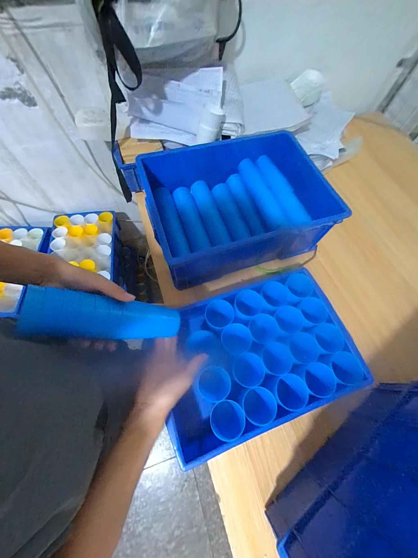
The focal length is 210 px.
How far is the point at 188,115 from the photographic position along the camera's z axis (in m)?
0.60

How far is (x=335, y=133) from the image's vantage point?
82.5 centimetres

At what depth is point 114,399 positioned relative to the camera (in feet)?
1.02

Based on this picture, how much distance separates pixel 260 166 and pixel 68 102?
0.62m

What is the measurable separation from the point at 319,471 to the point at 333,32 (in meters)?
1.49

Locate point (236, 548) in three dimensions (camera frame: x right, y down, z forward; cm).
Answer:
(5.2, 50.6, 40.0)

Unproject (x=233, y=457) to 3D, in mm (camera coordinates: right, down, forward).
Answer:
(53, 379, 451)

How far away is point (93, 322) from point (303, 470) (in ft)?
1.68

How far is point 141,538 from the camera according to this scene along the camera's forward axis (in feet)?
2.98

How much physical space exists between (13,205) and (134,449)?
3.496 feet

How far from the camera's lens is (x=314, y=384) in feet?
1.36

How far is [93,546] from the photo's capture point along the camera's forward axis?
237mm

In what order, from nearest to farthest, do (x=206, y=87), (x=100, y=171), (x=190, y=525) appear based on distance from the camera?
(x=206, y=87) < (x=100, y=171) < (x=190, y=525)

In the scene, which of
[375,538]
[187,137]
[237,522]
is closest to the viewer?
[375,538]

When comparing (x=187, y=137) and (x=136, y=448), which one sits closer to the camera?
(x=136, y=448)

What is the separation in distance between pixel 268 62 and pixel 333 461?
122.8cm

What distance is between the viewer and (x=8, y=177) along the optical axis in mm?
802

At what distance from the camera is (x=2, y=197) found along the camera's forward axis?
2.772ft

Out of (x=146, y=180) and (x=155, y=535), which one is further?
(x=155, y=535)

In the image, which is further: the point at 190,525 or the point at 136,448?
the point at 190,525

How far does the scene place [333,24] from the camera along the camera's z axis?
2.786ft

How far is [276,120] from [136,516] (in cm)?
174.7

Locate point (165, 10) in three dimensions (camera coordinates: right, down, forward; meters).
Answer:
(-0.082, -0.509, 0.403)
